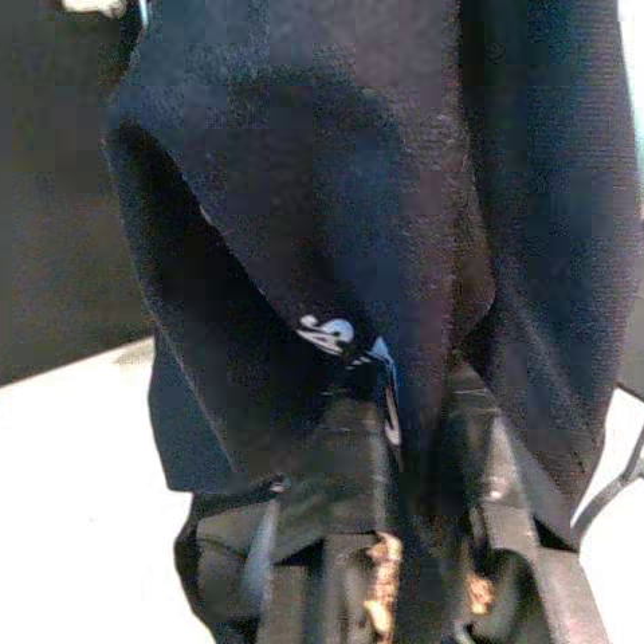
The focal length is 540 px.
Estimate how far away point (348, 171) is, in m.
0.076
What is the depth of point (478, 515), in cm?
6.2
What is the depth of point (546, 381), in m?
0.103
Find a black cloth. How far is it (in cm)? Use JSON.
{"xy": [369, 180], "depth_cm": 7.6}
